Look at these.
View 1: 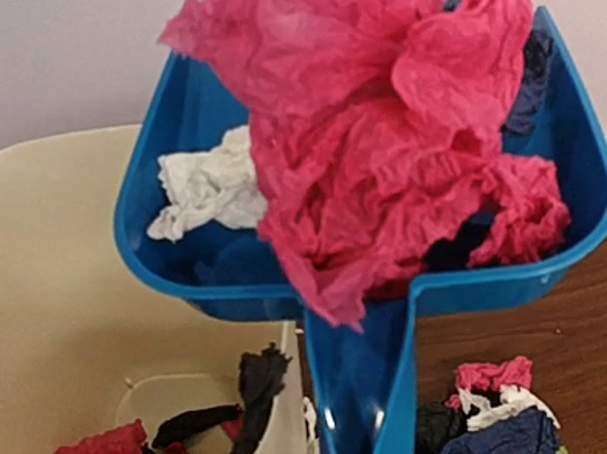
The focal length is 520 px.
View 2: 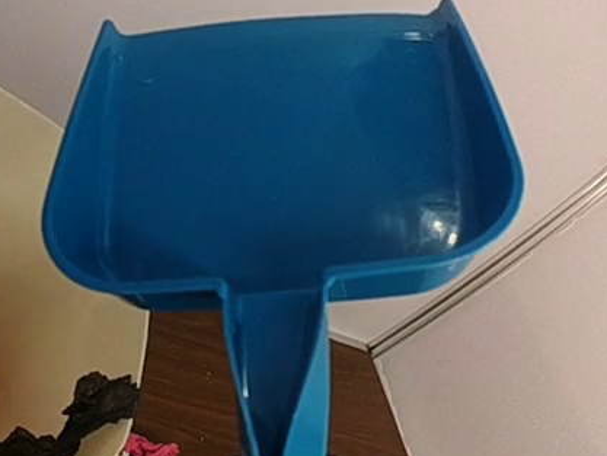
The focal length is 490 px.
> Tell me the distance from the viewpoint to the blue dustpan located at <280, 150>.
13.9 centimetres
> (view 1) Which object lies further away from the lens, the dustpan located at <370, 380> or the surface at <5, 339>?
the surface at <5, 339>
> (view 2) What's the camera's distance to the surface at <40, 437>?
19.9 centimetres
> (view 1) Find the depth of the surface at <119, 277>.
36.6 centimetres
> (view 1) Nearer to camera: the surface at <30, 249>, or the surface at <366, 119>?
the surface at <366, 119>
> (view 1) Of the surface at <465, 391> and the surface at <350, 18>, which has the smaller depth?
the surface at <350, 18>
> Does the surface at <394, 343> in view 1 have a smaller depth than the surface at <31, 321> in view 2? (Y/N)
Y
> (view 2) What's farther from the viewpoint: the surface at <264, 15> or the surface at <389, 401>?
the surface at <389, 401>
